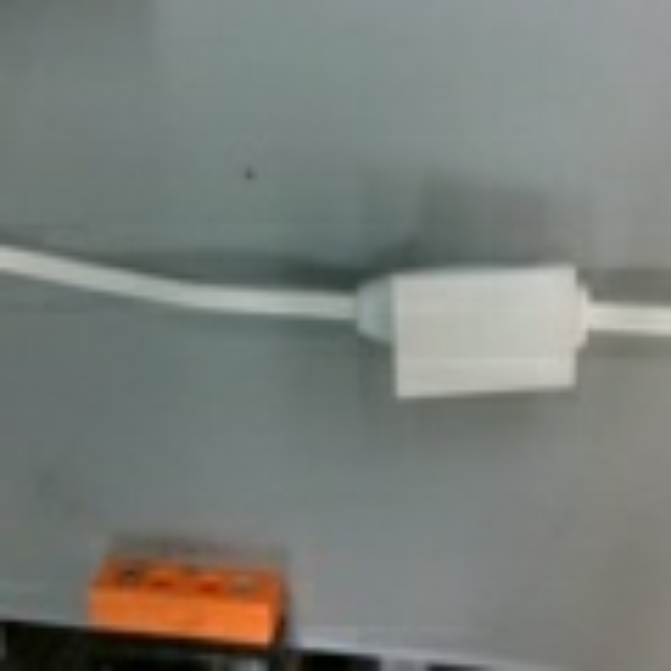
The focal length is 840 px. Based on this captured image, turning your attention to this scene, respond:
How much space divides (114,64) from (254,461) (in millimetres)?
115

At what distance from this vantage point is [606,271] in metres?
0.218

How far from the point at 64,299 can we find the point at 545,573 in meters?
0.161

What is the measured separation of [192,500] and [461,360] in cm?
10.4

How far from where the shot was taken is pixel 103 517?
0.269 metres

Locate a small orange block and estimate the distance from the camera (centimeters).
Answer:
(187,601), 25.8 centimeters

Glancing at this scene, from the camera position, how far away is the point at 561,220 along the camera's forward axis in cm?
21.5

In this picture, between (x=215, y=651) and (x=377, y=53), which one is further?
(x=215, y=651)

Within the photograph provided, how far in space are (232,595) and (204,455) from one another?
0.044m

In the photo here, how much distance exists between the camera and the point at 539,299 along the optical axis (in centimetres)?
19.7

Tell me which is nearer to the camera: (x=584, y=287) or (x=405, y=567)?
(x=584, y=287)

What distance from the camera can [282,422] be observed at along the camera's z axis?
0.812ft

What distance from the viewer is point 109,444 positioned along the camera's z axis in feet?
0.850

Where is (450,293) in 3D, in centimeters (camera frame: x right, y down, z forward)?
(2.1, -1.6, 20.1)

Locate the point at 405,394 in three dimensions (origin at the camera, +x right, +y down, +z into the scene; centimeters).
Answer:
(1.1, 0.8, 21.2)

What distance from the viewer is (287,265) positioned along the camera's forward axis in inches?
9.06

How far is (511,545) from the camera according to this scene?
250 millimetres
